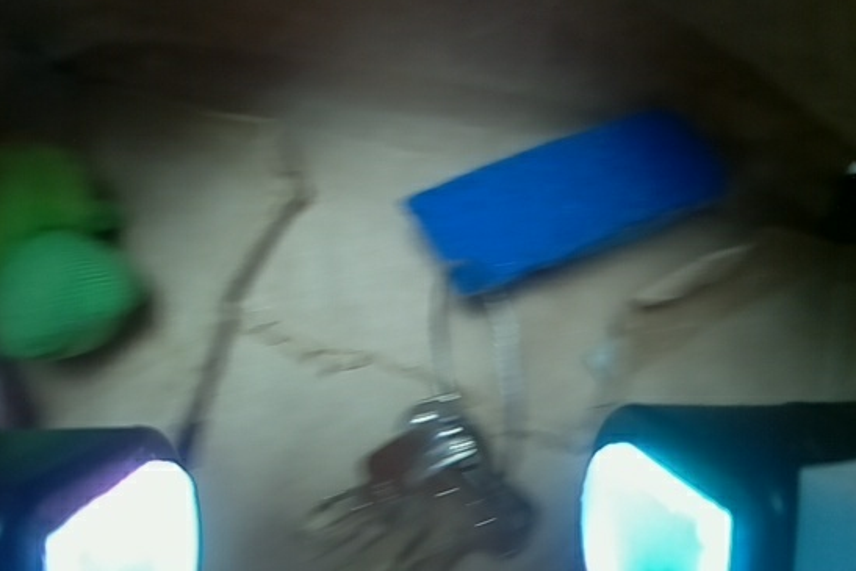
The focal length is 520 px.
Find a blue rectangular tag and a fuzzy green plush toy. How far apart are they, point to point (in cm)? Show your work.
Blue rectangular tag: pixel (567, 201), depth ≈ 12.0 cm
Fuzzy green plush toy: pixel (35, 263), depth ≈ 12.4 cm
Offset in the image plane ≈ 13.0 cm
Depth offset = 12.4 - 12.0 = 0.4 cm
Total distance = √(offset in the image plane² + depth offset²) = √(13.0² + 0.4²) = 13.0 cm
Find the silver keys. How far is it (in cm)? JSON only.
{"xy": [418, 496], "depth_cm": 12.8}
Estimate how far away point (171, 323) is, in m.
0.15
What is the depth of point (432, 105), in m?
0.15
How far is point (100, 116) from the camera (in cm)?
16.8
